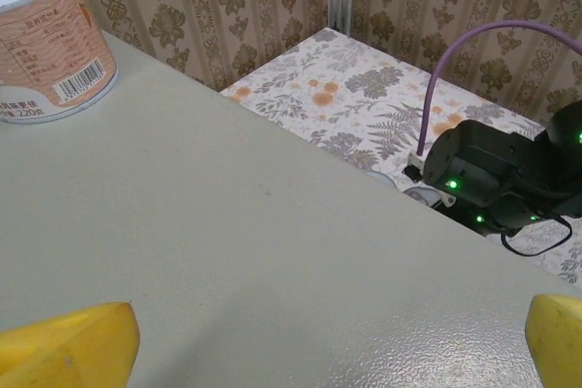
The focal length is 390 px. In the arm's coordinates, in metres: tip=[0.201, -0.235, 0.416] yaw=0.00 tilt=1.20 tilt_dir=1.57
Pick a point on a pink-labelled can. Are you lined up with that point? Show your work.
Pink-labelled can: pixel (58, 66)
Where the gripper would land if lowered vertically: (330, 378)
Error right in the picture ≈ -0.139 m
Error up in the picture ≈ 0.138 m
Picture right, in the arm's axes = (cos(yaw), sin(yaw)) = (cos(0.00), sin(0.00)) = (1.000, 0.000)
Picture up, in the arm's axes = (-sin(yaw), cos(yaw)) = (0.000, 1.000)
Move = error right × picture right + error up × picture up = -0.139 × (1.000, 0.000) + 0.138 × (0.000, 1.000) = (-0.139, 0.138) m
Target = tip + move = (0.201, -0.235) + (-0.139, 0.138) = (0.062, -0.097) m
Length of the move = √((-0.139)² + 0.138²) = 0.196 m
Lined up (within 0.02 m)? 0.196 ≥ 0.02, so no
